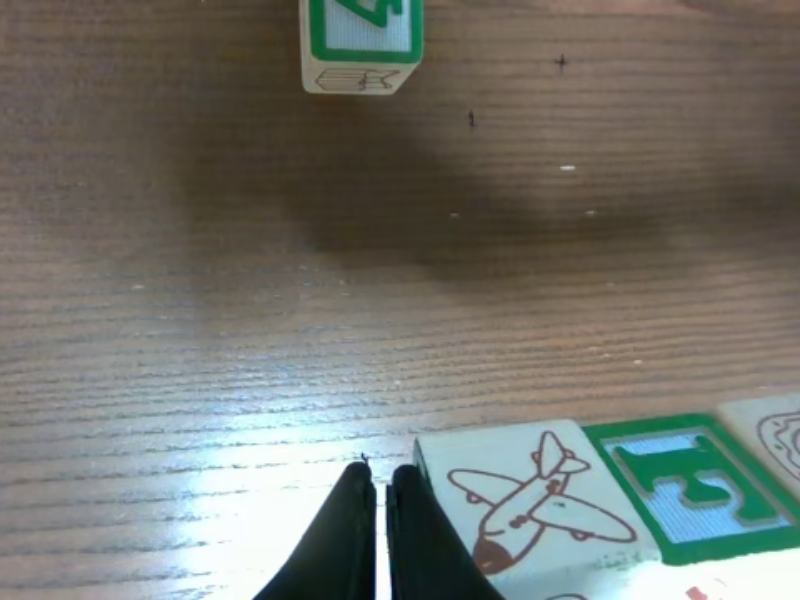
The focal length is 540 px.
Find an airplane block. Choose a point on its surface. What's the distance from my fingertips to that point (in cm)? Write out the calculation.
Where the fingertips would meet: at (378, 493), depth ~ 9.5 cm
Airplane block: at (364, 34), depth ~ 13.7 cm
Ahead = object depth - fingertip depth = 13.7 - 9.5 = 4.2 cm
Right of the fingertips ~ -0.4 cm
Down from the fingertips ~ -10.1 cm
Distance = sqrt(ahead**2 + right**2 + down**2) = sqrt(4.2**2 + (-0.4)**2 + (-10.1)**2) = 10.9 cm
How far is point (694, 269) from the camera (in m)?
0.20
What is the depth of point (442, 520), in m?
0.07
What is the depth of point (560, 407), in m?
0.20
